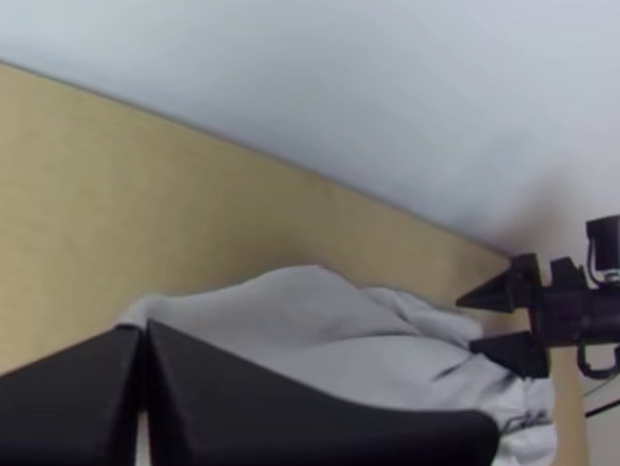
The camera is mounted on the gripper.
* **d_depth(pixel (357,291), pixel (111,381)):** 41.6cm.
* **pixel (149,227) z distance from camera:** 37.6cm.
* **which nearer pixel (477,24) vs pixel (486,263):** Pixel (477,24).
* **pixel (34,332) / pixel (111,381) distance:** 26.3cm.
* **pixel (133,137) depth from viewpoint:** 40.4cm.
